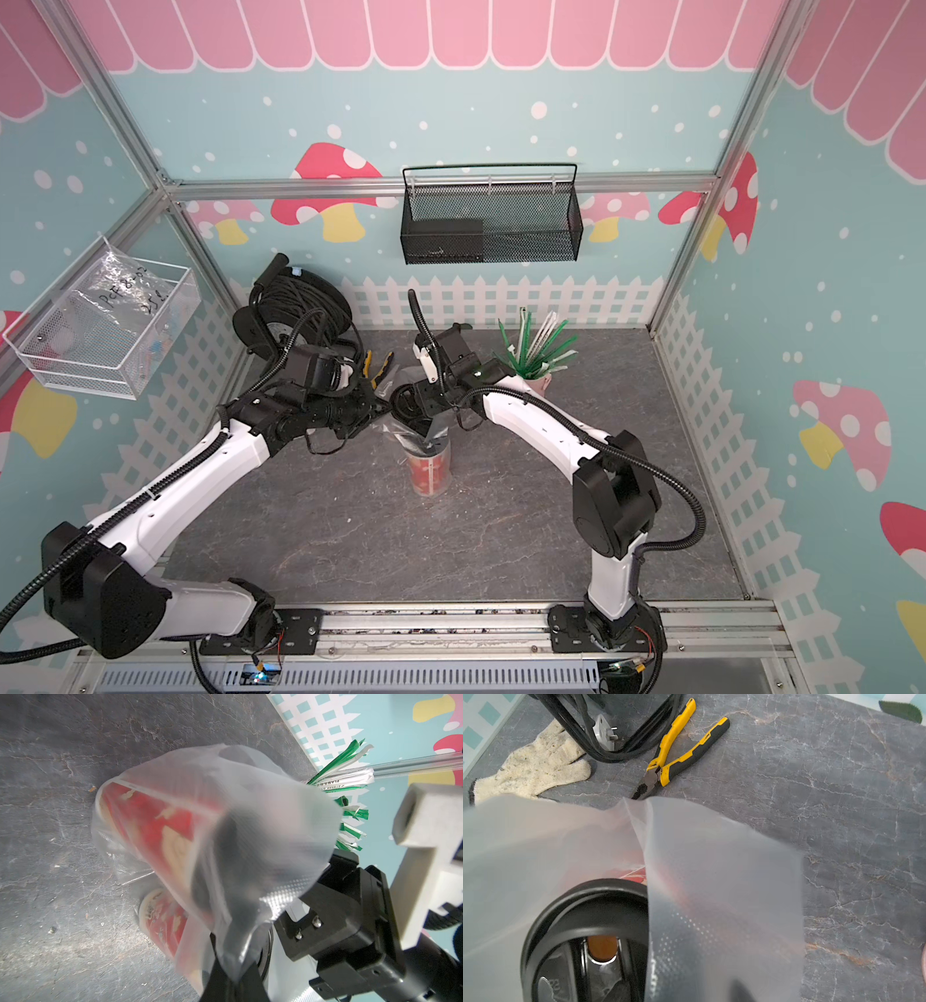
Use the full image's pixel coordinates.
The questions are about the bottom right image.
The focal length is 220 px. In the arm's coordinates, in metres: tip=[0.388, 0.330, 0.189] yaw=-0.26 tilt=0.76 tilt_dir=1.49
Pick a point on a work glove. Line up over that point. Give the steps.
Work glove: at (535, 769)
Spot straight below the gripper: (705, 962)
Error right in the image: about -0.268 m
Error up in the image: about 0.274 m
Image right, in the arm's axes = (cos(yaw), sin(yaw)) = (cos(-0.26), sin(-0.26)) = (0.966, -0.257)
Image up, in the arm's axes = (-sin(yaw), cos(yaw)) = (0.257, 0.966)
Move = error right * image right + error up * image up = -0.268 * (0.966, -0.257) + 0.274 * (0.257, 0.966) = (-0.188, 0.334) m
Goal = tip + move = (0.388, 0.330) + (-0.188, 0.334) = (0.200, 0.664) m
Distance to move = sqrt((-0.188)^2 + 0.334^2) = 0.383 m
Already lined up (within 0.02 m)? 0.383 >= 0.02, so no
